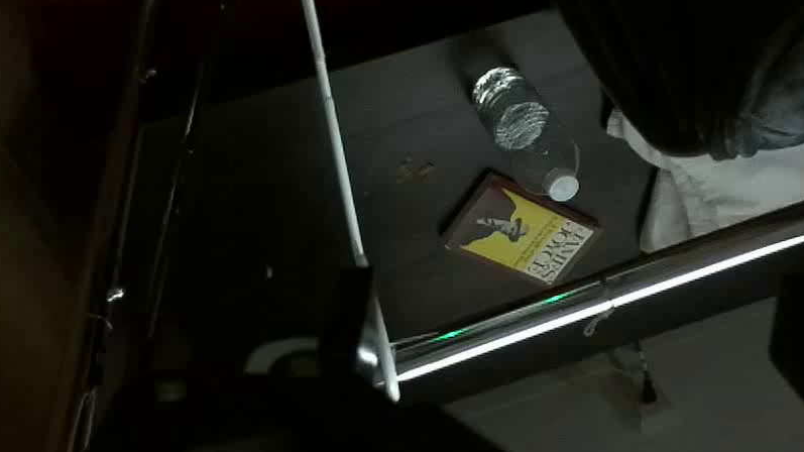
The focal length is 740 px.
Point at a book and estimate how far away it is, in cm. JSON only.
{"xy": [515, 231], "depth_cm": 90.9}
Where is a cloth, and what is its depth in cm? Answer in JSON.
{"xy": [713, 194], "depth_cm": 88.6}
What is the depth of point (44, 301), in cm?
84.6
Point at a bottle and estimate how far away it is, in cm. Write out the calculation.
Location: (525, 128)
Endpoints: (503, 150), (555, 116)
Span in the image = √((555 − 503)² + (150 − 116)²) = 62 px
True span ≈ 6.6 cm
Depth = focal length × true span / span in the image = 740 × 6.6 / 62 = 78.8 cm
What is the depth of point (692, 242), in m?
0.427
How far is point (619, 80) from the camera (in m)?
0.699
